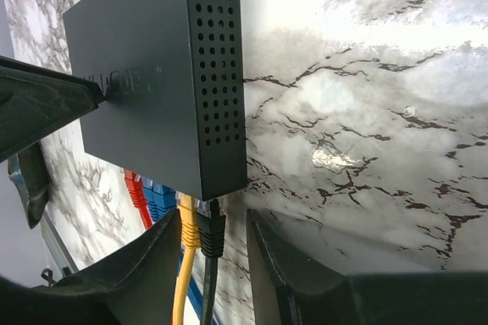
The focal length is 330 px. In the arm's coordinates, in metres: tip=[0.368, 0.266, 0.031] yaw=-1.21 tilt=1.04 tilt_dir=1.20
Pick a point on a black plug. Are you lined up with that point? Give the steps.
Black plug: at (212, 230)
Spot straight below the gripper: (214, 216)
Offset right in the picture ≈ -0.002 m
Offset up in the picture ≈ -0.007 m
Picture right, in the arm's axes = (cos(yaw), sin(yaw)) = (cos(-1.21), sin(-1.21)) = (0.353, -0.936)
Picture up, in the arm's axes = (-sin(yaw), cos(yaw)) = (0.936, 0.353)
Move = offset right · picture right + offset up · picture up = -0.002 · (0.353, -0.936) + (-0.007) · (0.936, 0.353) = (-0.007, -0.001) m
Goal = tip + move = (0.368, 0.266) + (-0.007, -0.001) = (0.361, 0.265) m
Length of the move = √((-0.007)² + (-0.001)²) = 0.007 m
Lined up (within 0.02 m)? 0.007 < 0.02, so yes
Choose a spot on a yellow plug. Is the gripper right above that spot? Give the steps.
Yellow plug: at (188, 226)
Spot straight below the gripper: (214, 216)
Offset right in the picture ≈ -0.018 m
Offset up in the picture ≈ -0.010 m
Picture right, in the arm's axes = (cos(yaw), sin(yaw)) = (cos(-1.21), sin(-1.21)) = (0.353, -0.936)
Picture up, in the arm's axes = (-sin(yaw), cos(yaw)) = (0.936, 0.353)
Move = offset right · picture right + offset up · picture up = -0.018 · (0.353, -0.936) + (-0.010) · (0.936, 0.353) = (-0.016, 0.013) m
Goal = tip + move = (0.368, 0.266) + (-0.016, 0.013) = (0.352, 0.279) m
Length of the move = √((-0.016)² + 0.013²) = 0.021 m
Lined up (within 0.02 m)? 0.021 ≥ 0.02, so no
